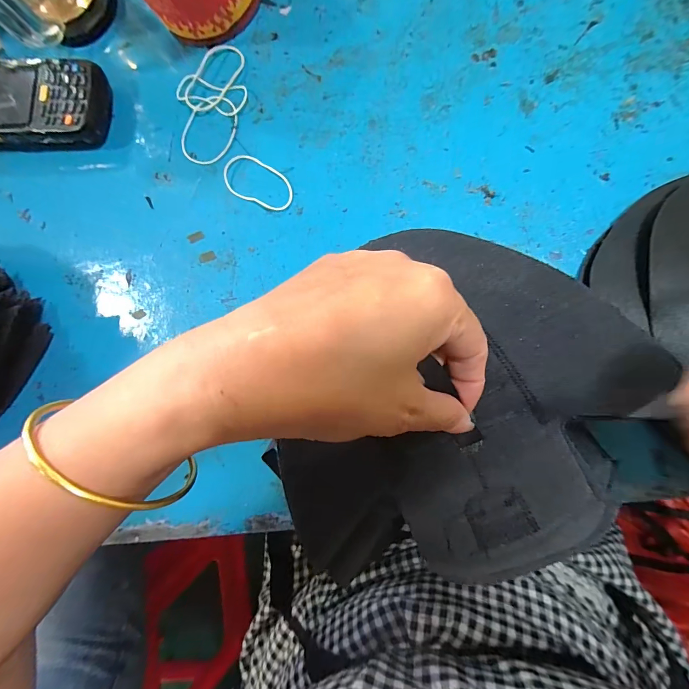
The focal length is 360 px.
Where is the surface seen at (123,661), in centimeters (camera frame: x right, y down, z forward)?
(-31.9, 45.9, 51.5)

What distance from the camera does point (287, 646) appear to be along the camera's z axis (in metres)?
0.328

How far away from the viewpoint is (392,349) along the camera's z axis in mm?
118

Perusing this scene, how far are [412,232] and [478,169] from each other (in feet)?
0.389

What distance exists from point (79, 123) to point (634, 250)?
17.70 inches

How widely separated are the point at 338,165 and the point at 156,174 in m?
0.165

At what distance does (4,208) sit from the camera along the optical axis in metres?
0.339

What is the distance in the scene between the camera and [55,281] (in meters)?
0.321

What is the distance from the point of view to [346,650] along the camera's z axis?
25.7 centimetres

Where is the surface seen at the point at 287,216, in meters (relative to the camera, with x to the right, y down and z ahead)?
(-0.047, -0.106, 0.294)

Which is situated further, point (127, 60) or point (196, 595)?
point (196, 595)

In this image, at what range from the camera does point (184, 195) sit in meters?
0.310

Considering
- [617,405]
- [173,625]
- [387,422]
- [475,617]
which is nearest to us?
[387,422]

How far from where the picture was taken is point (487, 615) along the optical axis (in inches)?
9.75

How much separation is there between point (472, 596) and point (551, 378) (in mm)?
194

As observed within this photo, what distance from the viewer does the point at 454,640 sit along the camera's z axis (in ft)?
0.793

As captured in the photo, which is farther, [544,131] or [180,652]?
[180,652]

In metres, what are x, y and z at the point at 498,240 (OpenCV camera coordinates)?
(0.116, -0.078, 0.268)

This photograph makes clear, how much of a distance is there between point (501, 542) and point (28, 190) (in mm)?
475

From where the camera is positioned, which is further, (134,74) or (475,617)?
(134,74)

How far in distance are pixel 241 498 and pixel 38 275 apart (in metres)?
0.274

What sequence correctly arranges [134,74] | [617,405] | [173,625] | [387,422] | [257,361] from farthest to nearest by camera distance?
1. [173,625]
2. [134,74]
3. [617,405]
4. [387,422]
5. [257,361]

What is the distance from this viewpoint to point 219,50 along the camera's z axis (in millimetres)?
313
